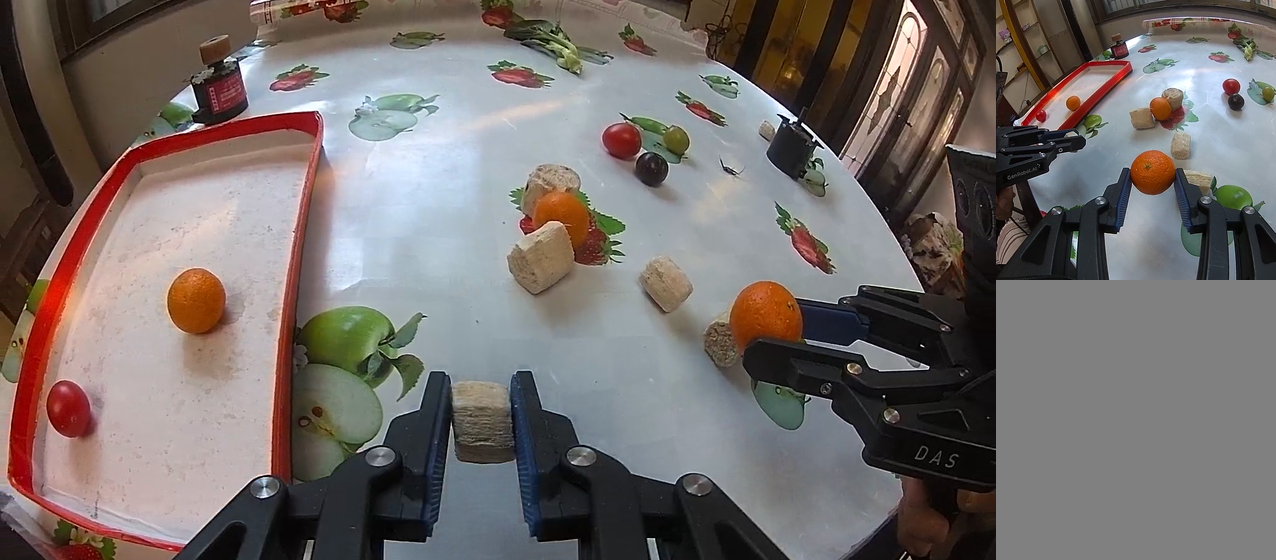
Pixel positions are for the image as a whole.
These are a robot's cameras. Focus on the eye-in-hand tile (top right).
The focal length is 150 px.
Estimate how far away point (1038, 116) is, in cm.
30.2
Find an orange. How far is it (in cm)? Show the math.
Pixel: (1152, 175)
Edge pixels: (1130, 172), (1175, 172)
Span in the image = 1175 - 1130 = 45 px
Actual span: about 3.4 cm
Depth = focal length * actual span / span in the image = 150 * 3.4 / 45 = 11.3 cm
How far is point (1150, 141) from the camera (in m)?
0.21
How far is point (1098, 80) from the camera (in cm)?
38.4
